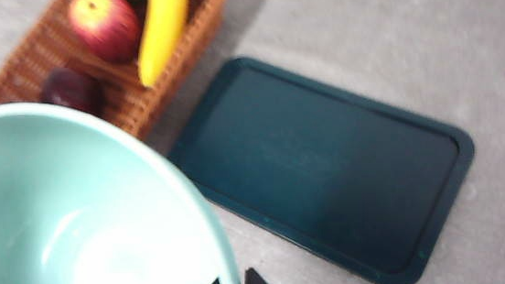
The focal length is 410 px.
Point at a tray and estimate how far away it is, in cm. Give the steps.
Pixel: (330, 168)
Edges: (200, 99), (446, 220)
Apparent size = √((446 - 200)² + (220 - 99)²) = 274 px
Actual size ≈ 27.0 cm
Depth = focal length · actual size / apparent size = 410 · 27.0 / 274 = 40.4 cm
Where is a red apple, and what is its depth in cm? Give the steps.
Pixel: (103, 25)
Edges: (86, 46), (127, 2)
Apparent size = √((127 - 86)² + (46 - 2)²) = 60 px
Actual size ≈ 6.5 cm
Depth = focal length · actual size / apparent size = 410 · 6.5 / 60 = 44.4 cm
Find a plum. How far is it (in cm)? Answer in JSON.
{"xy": [72, 89], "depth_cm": 42.2}
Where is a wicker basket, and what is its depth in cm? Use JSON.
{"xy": [29, 57], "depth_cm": 46.8}
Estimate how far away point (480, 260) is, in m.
0.343
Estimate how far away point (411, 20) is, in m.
0.437
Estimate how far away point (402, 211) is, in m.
0.367
